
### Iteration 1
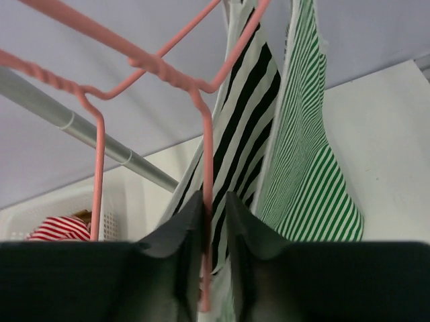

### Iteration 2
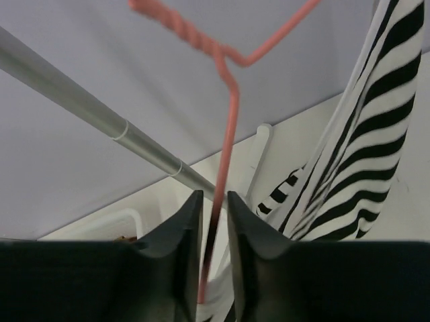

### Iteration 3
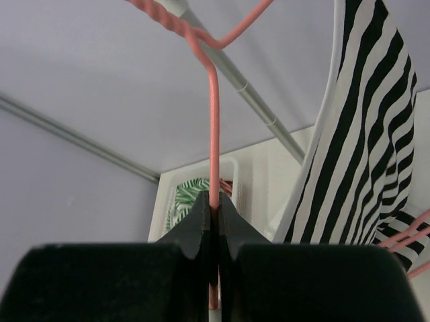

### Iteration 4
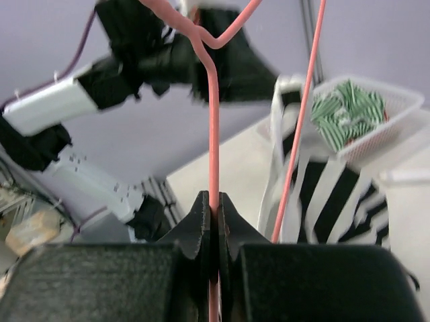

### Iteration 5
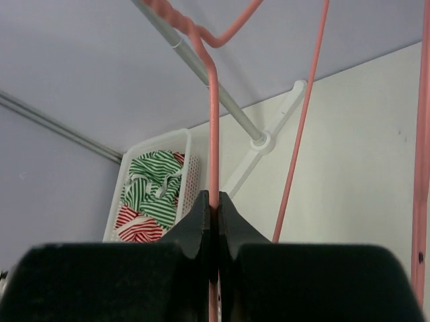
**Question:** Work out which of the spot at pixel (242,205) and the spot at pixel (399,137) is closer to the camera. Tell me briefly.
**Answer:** Looks like the spot at pixel (399,137).

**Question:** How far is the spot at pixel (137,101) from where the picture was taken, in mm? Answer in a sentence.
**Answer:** The spot at pixel (137,101) sits about 756 millimetres away.

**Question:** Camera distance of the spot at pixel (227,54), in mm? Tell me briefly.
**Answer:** 605 millimetres or so.

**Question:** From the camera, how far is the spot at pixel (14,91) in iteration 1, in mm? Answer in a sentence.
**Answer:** It's roughly 197 millimetres from the lens.

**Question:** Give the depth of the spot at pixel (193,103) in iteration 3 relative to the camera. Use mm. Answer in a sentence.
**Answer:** I'd estimate 658 millimetres.

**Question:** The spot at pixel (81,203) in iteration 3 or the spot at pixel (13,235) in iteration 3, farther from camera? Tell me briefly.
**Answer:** The spot at pixel (81,203) in iteration 3, by depth.

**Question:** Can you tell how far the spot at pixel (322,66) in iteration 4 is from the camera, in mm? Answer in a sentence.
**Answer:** I'd estimate 981 millimetres.

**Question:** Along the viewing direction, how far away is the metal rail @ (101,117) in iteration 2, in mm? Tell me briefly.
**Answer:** Around 206 millimetres.

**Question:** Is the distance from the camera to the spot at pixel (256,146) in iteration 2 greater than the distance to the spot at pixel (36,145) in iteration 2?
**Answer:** yes

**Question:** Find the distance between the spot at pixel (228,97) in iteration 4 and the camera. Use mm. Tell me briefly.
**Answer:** Close to 293 millimetres.

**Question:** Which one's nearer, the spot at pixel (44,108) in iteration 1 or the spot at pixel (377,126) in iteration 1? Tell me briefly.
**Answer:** The spot at pixel (44,108) in iteration 1, it seems.

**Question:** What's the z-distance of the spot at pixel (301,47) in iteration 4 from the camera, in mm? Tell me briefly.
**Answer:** About 942 millimetres.

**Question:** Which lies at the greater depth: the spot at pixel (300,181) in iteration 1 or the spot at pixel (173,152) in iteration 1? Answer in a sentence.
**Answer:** The more distant is the spot at pixel (173,152) in iteration 1.

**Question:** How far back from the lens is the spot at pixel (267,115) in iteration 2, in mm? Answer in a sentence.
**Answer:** The spot at pixel (267,115) in iteration 2 sits about 535 millimetres away.

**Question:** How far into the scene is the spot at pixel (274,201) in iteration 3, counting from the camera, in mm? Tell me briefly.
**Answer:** Looks like 676 millimetres.

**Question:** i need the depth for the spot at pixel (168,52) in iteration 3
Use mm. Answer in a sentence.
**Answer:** It's 527 millimetres away.

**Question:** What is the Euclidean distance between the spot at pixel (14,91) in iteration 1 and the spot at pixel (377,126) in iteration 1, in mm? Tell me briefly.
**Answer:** 548 millimetres or so.

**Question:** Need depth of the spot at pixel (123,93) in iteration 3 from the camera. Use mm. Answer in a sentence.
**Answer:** The spot at pixel (123,93) in iteration 3 sits about 641 millimetres away.

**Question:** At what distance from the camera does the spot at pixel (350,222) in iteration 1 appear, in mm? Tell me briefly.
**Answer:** About 425 millimetres.

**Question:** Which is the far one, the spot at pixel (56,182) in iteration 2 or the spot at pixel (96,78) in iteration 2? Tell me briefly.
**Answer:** Looks like the spot at pixel (56,182) in iteration 2.

